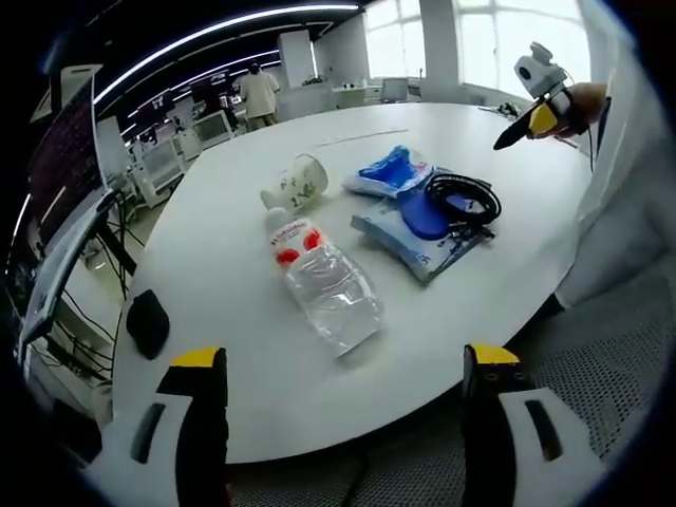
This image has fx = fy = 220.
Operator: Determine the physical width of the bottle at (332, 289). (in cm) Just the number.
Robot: 5.1
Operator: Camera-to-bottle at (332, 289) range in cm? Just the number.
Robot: 16.3
